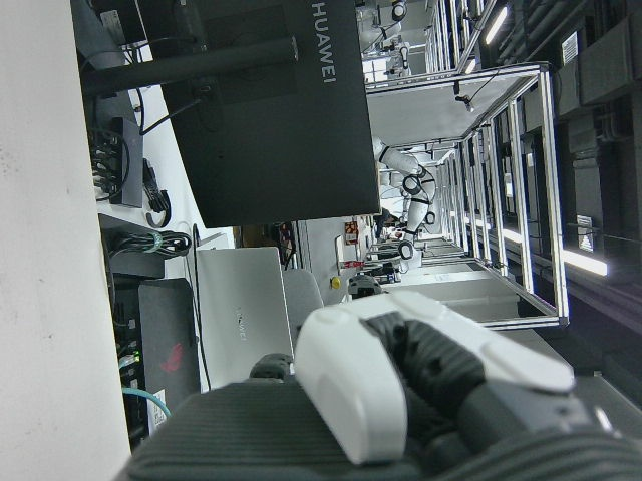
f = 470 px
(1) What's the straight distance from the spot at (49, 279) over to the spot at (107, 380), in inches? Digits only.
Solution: 5.9
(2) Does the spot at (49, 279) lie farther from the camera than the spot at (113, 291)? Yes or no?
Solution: No.
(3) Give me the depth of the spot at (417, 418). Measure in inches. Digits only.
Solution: 3.6
